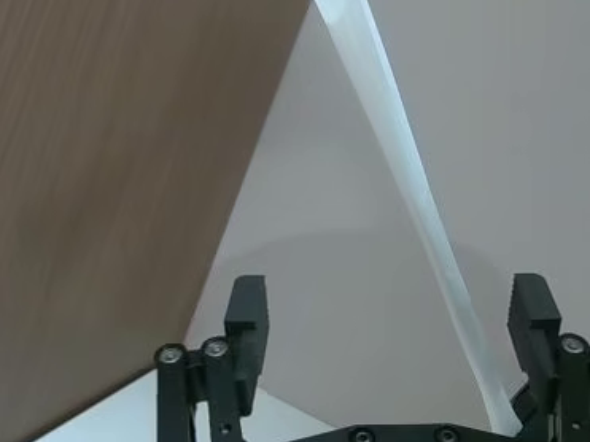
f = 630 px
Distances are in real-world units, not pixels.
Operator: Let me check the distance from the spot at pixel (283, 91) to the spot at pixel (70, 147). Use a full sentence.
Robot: In the real scene, the spot at pixel (283, 91) and the spot at pixel (70, 147) are separated by 30.7cm, point to point.
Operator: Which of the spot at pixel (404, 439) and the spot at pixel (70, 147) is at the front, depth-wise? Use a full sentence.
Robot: Of the spot at pixel (404, 439) and the spot at pixel (70, 147), the one in front from the camera's view is the spot at pixel (404, 439).
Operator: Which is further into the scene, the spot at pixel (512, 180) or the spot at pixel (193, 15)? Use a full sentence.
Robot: Of the spot at pixel (512, 180) and the spot at pixel (193, 15), the camera is farther from the spot at pixel (512, 180).
